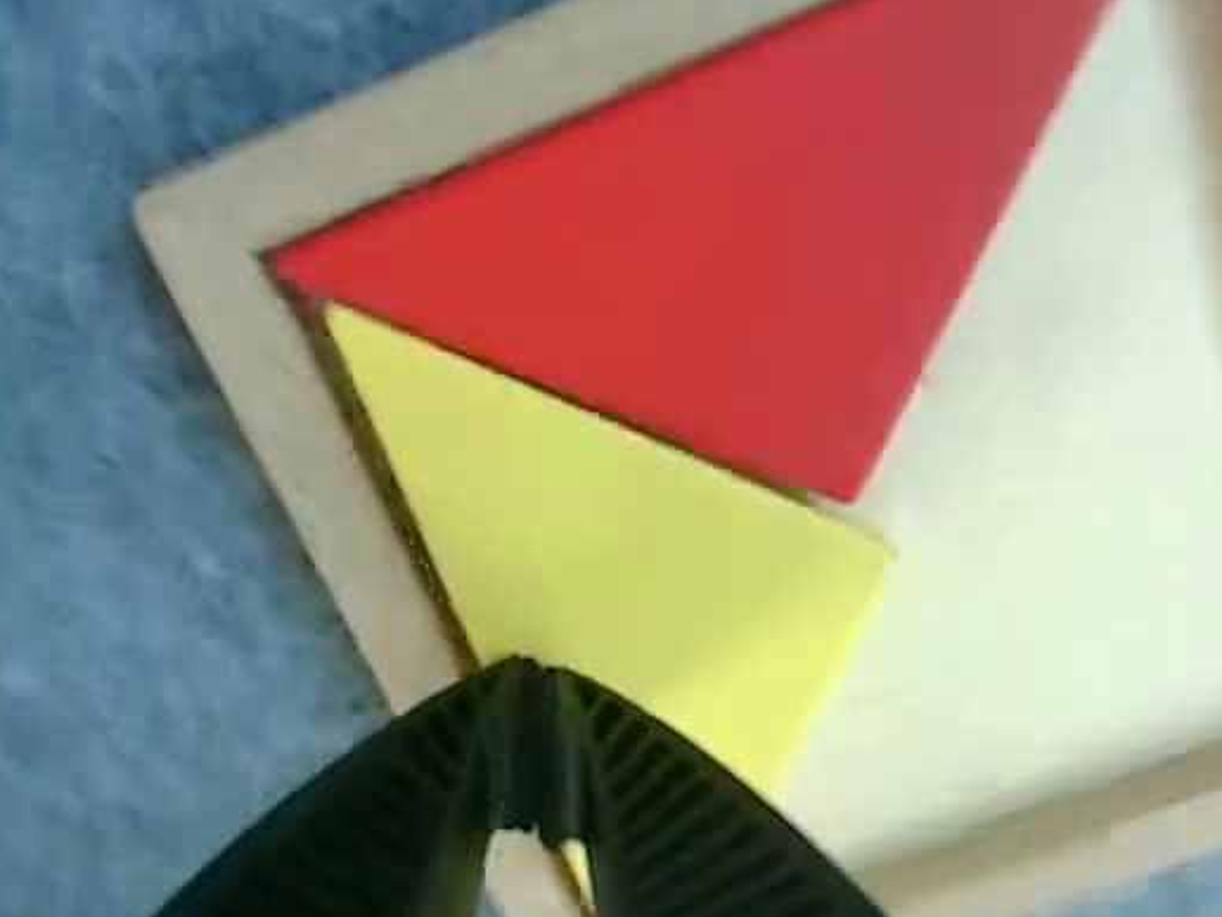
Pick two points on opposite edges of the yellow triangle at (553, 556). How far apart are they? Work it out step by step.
Physical size ≈ 2.9 cm
Edge pixels: (509, 653), (616, 423)
Apparent size = √((616 − 509)² + (653 − 423)²) = 254 px
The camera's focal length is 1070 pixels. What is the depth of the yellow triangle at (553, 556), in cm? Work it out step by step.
Depth = focal length × physical size / apparent size = 1070 × 2.9 / 254 = 12.2 cm
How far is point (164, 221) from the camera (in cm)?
10.6
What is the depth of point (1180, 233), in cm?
11.6
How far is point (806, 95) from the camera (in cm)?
10.3
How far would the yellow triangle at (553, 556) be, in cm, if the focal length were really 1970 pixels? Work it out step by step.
Depth = focal length × physical size / apparent size = 1970 × 2.9 / 254 = 22.5 cm
